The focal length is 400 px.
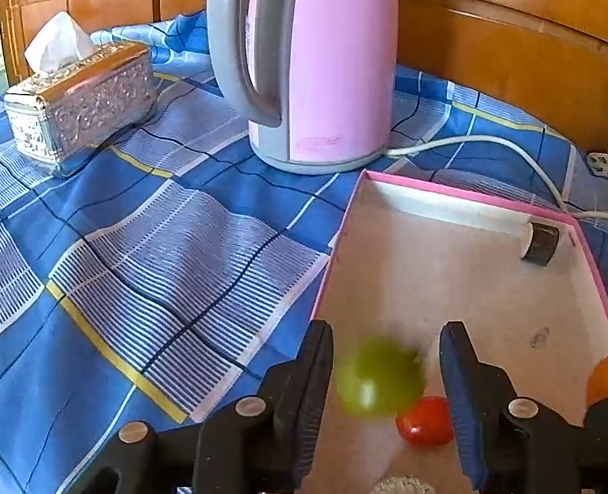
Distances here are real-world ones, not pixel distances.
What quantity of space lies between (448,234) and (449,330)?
0.661ft

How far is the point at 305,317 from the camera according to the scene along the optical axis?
0.24 metres

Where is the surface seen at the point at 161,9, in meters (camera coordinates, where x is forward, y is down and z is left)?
(0.608, -0.428, 0.289)

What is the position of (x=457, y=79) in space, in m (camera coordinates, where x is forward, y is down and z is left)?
(0.443, -0.215, -0.189)

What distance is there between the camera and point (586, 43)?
330mm

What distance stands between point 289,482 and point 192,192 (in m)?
0.30

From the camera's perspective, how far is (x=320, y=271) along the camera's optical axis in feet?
0.88

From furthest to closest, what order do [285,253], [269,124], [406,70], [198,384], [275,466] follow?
[406,70] > [269,124] > [285,253] > [198,384] > [275,466]

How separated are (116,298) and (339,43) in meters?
0.25

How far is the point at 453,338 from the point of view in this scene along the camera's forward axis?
0.10 m

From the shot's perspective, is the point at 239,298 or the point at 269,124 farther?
the point at 269,124

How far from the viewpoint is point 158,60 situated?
61.1cm

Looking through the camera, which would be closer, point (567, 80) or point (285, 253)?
point (285, 253)

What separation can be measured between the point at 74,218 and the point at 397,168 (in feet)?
0.99

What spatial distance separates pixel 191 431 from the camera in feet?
0.27

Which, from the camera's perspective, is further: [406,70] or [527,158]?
[406,70]

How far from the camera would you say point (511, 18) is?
365 mm

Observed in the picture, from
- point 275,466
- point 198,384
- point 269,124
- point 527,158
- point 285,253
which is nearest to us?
point 275,466

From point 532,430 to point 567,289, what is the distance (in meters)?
0.24

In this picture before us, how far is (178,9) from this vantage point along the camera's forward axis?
0.59 m

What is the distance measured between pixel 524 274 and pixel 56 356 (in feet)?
1.08

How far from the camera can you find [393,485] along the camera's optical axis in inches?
5.46

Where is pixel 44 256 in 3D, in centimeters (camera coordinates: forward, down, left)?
(28.2, 1.1, 22.2)
